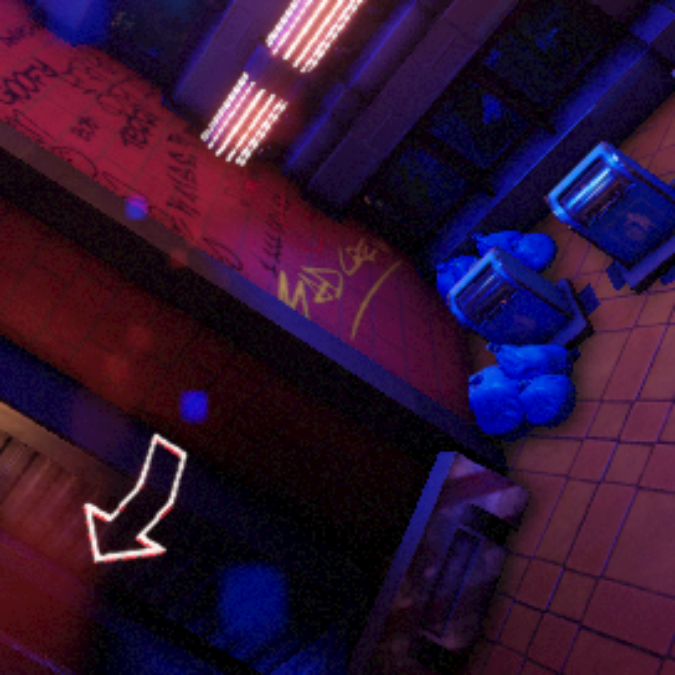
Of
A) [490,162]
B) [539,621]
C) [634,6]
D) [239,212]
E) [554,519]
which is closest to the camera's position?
[539,621]

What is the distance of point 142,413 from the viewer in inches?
373

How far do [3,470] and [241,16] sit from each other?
266 inches

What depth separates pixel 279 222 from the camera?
10.8 meters

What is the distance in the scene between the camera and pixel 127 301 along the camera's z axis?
861 centimetres

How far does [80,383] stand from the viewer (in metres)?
9.25

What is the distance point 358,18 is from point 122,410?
6115 millimetres

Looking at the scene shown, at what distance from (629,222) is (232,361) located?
4495 mm

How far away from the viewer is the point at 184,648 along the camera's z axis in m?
10.4

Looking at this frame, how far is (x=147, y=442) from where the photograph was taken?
9.35 meters

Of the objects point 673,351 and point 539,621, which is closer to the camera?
point 539,621

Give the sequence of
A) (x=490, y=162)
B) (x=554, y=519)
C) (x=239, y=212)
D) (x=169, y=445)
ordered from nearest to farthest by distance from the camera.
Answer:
(x=554, y=519)
(x=169, y=445)
(x=239, y=212)
(x=490, y=162)

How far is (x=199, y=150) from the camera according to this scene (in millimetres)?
10821

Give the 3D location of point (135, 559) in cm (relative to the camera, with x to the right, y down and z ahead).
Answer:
(-258, 277, 981)

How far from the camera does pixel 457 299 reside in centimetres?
1027

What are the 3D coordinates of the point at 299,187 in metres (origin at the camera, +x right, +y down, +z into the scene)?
(-0.67, -2.31, 12.15)

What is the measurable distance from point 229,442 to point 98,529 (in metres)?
1.97

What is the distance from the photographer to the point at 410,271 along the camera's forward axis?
12.6m

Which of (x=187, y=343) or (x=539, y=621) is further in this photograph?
(x=187, y=343)

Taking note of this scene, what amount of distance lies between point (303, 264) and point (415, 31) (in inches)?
141

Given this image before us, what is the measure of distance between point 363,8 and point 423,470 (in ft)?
19.1

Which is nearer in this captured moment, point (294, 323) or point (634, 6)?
point (294, 323)

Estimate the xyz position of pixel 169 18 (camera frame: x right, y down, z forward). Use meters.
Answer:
(-2.49, -4.72, 11.21)
